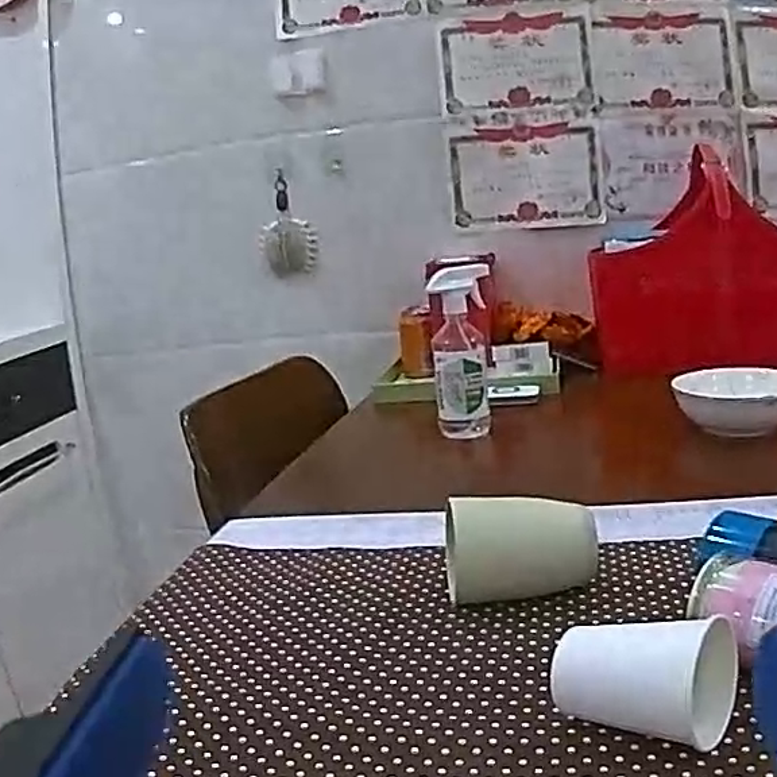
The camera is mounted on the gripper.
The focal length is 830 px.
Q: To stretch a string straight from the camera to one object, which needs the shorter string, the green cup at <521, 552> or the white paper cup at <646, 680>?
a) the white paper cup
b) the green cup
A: a
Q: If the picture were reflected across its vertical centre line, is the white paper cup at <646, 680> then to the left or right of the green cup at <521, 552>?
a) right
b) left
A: b
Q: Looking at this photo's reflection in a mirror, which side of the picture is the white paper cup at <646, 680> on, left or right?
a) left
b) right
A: a
